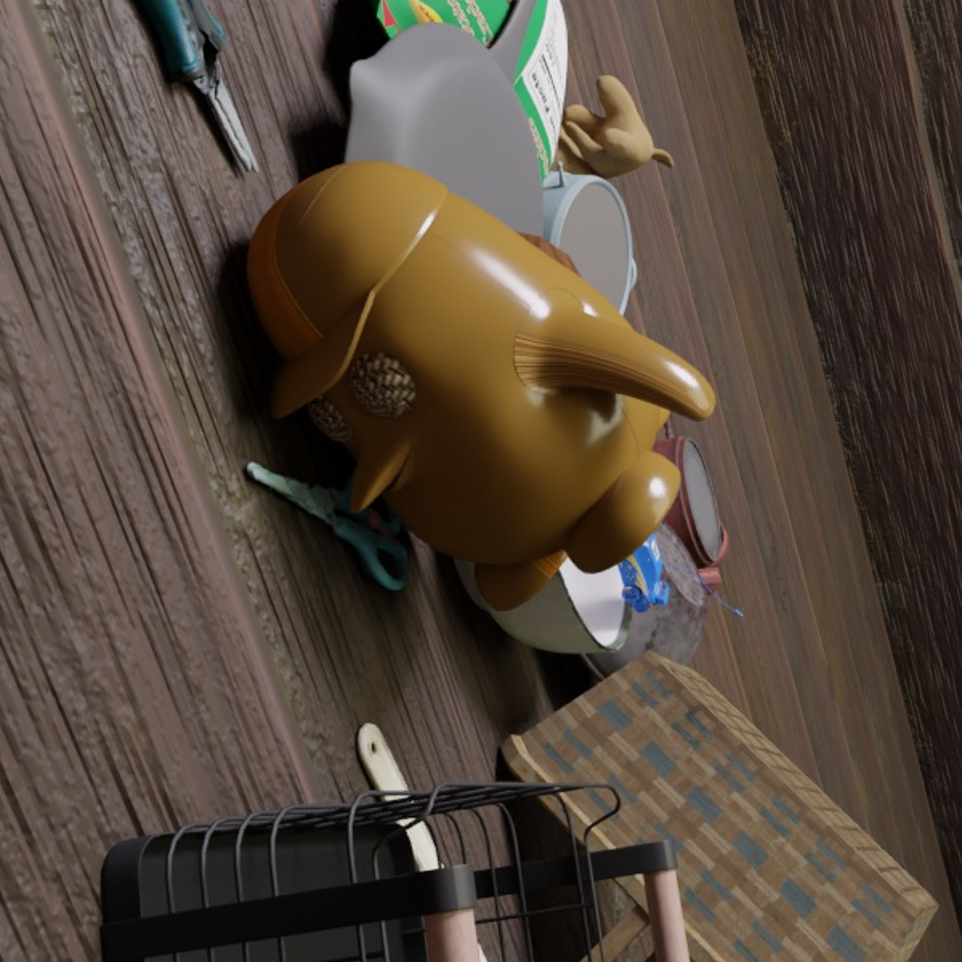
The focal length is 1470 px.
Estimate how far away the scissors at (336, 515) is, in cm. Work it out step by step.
Opposite edges: (252, 461), (404, 587)
Actual size across the line of sight ≈ 9.0 cm
Apparent size = √((404 - 252)² + (587 - 461)²) = 197 px
Distance = focal length × actual size / apparent size = 1470 × 9.0 / 197 = 67.2 cm
